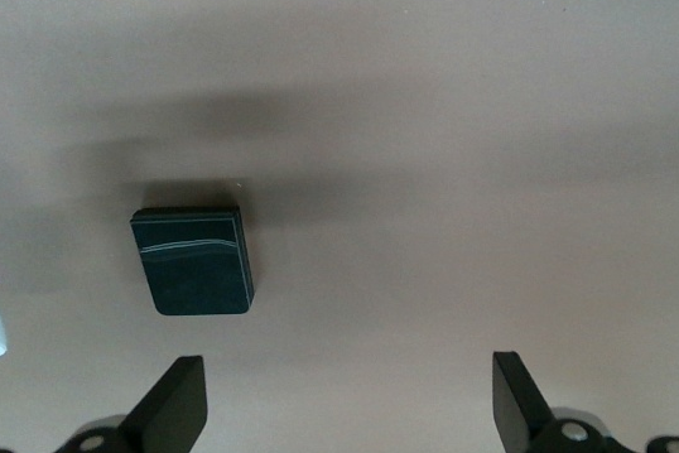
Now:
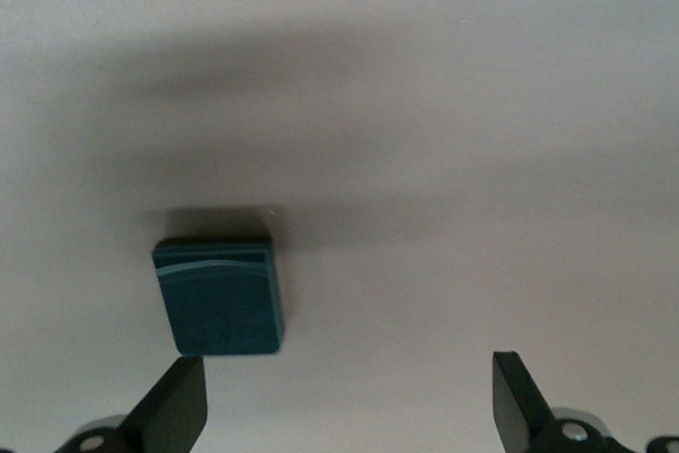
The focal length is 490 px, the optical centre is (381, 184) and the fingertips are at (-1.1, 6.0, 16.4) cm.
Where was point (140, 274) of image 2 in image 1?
[120, 240]
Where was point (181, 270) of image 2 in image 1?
[159, 237]
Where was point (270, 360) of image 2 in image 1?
[241, 319]
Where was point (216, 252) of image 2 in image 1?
[190, 220]
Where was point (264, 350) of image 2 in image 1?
[235, 310]
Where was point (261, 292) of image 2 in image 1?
[233, 256]
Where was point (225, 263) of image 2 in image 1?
[198, 230]
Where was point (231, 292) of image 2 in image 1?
[204, 256]
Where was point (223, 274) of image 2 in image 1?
[199, 241]
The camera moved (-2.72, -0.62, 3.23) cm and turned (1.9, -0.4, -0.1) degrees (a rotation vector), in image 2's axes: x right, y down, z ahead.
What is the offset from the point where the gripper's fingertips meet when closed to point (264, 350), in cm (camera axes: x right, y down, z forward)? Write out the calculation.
Match in image 1: (235, 310)
Lens distortion: small
With the camera's turn undone = (235, 310) rotated by (-1.9, 0.4, 0.1) degrees = (237, 327)
Disparity in x = 237 - 264 = -27 px
Pixels from centre = 237 - 381 = -144 px
Depth = (focal length · move right - pixels from centre · move ahead) / disparity = (490 · (-2.72) - (-144) · 3.23) / (-27) = (-1332.8 - (-465.12)) / (-27) = -867.68 / (-27) = 32.1 cm
Right of the camera = (x - centre x) · depth / focal length = (264 - 381) · 32.1 / 490 = -7.7 cm
Down from the camera = (y - centre y) · depth / focal length = (350 - 184) · 32.1 / 490 = 10.9 cm
Offset = (right, down, depth) - fingertips = (-7.7, 10.9, 32.1) - (-1.1, 6.0, 16.4) = (-6.6, 4.9, 15.7) cm
Between the fingers? no
